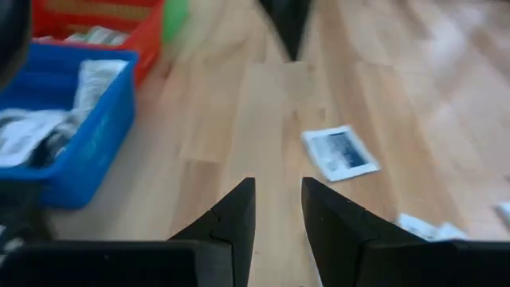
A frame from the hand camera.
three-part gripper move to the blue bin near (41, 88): 19 centimetres to the left, 3 centimetres up and 12 centimetres forward.
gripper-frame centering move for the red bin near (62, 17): 23 centimetres to the left and 9 centimetres up.
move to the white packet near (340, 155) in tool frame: 6 centimetres to the right, 3 centimetres down and 10 centimetres forward.
